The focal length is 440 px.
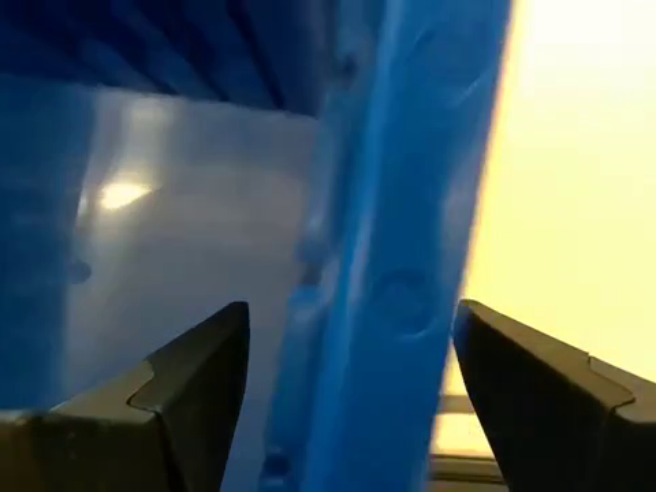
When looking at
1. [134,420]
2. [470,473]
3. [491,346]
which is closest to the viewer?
[134,420]

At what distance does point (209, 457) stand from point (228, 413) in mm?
11

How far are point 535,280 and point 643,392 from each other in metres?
0.288

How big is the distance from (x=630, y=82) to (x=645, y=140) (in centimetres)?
4.7

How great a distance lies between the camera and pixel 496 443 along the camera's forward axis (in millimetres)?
88

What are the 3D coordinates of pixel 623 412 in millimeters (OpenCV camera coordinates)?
(39, 22, 58)

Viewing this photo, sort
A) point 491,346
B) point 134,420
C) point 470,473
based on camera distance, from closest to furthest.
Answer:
point 134,420
point 491,346
point 470,473

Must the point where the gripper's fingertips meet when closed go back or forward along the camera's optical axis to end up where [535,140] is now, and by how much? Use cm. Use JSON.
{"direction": "forward", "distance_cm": 23.7}

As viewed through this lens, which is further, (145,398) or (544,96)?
(544,96)

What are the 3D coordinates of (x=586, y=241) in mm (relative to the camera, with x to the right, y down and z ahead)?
(194, -4, 336)

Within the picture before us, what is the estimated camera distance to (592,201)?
0.341 m

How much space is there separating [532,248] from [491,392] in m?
0.275

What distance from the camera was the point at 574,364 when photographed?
0.073 meters

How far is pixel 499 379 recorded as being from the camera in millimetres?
86

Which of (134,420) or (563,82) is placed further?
(563,82)

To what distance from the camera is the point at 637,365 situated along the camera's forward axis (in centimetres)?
32.3

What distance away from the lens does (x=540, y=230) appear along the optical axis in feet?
1.106

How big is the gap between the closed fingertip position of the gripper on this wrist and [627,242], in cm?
31.6

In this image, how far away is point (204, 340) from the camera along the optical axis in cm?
8.0

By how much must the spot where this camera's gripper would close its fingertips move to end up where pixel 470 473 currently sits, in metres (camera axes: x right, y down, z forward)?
(0.092, 0.140, 0.201)

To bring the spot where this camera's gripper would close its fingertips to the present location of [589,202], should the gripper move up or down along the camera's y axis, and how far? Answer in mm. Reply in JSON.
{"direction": "up", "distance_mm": 52}

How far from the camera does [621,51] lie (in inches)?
14.01

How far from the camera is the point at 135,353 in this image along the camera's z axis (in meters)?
0.260

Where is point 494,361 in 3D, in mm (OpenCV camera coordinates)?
(33, 23, 88)

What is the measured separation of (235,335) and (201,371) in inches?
0.65
